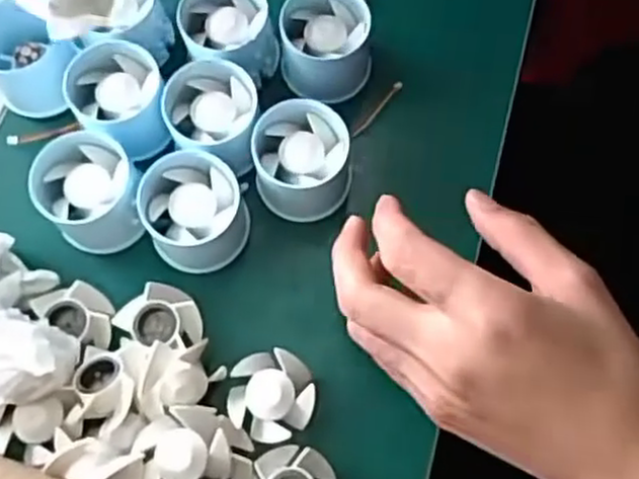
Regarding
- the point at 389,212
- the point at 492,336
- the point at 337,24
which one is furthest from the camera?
the point at 337,24

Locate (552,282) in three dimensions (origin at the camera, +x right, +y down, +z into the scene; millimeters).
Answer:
(98, 17, 308)

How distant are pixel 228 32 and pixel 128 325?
17.2 cm

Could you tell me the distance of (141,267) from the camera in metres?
0.413

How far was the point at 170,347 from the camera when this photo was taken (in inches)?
14.86

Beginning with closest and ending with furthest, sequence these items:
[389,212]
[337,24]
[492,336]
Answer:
1. [492,336]
2. [389,212]
3. [337,24]

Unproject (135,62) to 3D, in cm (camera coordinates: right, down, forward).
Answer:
(-10.5, -10.2, 40.6)

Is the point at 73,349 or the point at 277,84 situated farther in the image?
the point at 277,84

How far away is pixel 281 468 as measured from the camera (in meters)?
0.372

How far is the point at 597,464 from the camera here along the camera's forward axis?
0.299m

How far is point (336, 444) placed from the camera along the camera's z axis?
0.389m

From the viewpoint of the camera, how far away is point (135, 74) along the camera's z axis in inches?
16.08

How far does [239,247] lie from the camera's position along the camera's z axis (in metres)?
0.412

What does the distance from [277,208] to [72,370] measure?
0.447 feet

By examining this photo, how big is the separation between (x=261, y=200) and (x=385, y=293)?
0.417 feet

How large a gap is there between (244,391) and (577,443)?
0.169 meters

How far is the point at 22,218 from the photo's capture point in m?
0.411

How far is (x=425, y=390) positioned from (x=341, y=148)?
136 mm

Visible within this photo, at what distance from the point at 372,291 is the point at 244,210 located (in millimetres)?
123

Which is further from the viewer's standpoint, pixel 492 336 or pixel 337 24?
pixel 337 24

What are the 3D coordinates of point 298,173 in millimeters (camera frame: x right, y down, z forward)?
(-12, -36, 387)

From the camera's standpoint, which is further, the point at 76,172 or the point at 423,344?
the point at 76,172

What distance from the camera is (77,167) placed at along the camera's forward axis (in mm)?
390
